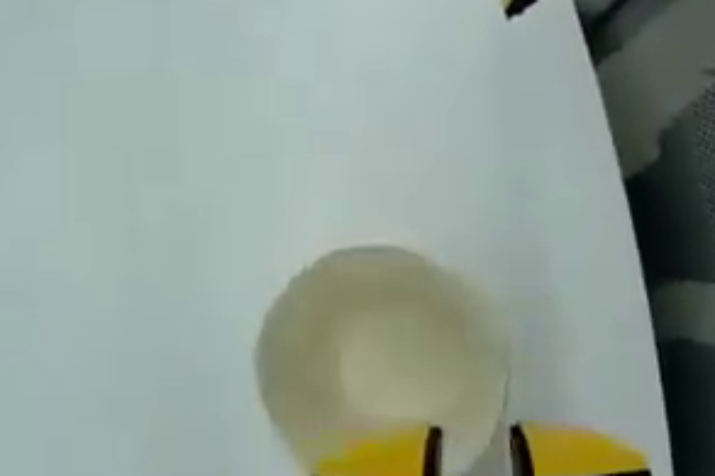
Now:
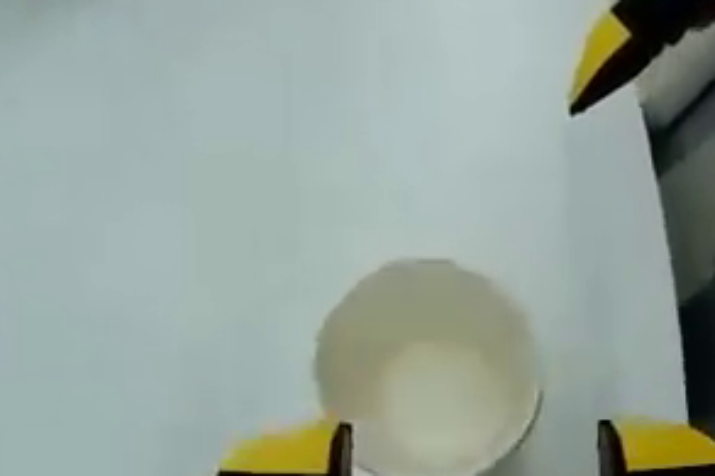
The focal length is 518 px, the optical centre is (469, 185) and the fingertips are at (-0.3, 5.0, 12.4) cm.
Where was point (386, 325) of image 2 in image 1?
[328, 320]
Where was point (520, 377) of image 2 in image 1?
[486, 349]
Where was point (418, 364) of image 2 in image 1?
[369, 346]
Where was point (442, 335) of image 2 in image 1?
[393, 319]
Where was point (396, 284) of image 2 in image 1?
[335, 278]
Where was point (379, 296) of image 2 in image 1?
[318, 292]
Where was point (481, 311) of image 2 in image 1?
[432, 291]
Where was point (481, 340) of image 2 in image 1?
[437, 318]
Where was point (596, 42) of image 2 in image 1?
out of view
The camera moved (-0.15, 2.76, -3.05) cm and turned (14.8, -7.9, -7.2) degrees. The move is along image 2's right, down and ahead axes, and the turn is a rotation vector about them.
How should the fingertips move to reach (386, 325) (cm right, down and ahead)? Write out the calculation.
Same point in image 1: (328, 320)
Lens distortion: small
With the camera's turn undone = (328, 320) rotated by (-14.8, 7.9, 7.2) degrees = (367, 453)
Disparity in y = 453 − 325 = 128 px
Pixels from centre = 453 − 185 = 268 px
Depth = (focal length × move down − pixels from centre × move ahead) / disparity = (518 × 2.76 − 268 × (-3.05)) / 128 = (1429.68 − (-817.4)) / 128 = 2247.08 / 128 = 17.6 cm
Right of the camera ≈ -2.9 cm
Down from the camera ≈ 4.9 cm
From the fingertips = (right, down, depth) − fingertips = (-2.9, 4.9, 17.6) − (-0.3, 5.0, 12.4) = (-2.6, -0.1, 5.2) cm
Would closing now pinch that exact spot? no
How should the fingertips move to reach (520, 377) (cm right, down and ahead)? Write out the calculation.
Same point in image 1: (486, 349)
Lens distortion: small
With the camera's turn undone = (486, 349) rotated by (-14.8, 7.9, 7.2) degrees = (532, 522)
Disparity in y = 522 − 377 = 145 px
Pixels from centre = 522 − 185 = 337 px
Depth = (focal length × move down − pixels from centre × move ahead) / disparity = (518 × 2.76 − 337 × (-3.05)) / 145 = (1429.68 − (-1027.85)) / 145 = 2457.53 / 145 = 16.9 cm
Right of the camera ≈ 1.8 cm
Down from the camera ≈ 6.6 cm
From the fingertips = (right, down, depth) − fingertips = (1.8, 6.6, 16.9) − (-0.3, 5.0, 12.4) = (2.1, 1.6, 4.5) cm
Would closing now pinch that exact spot? no
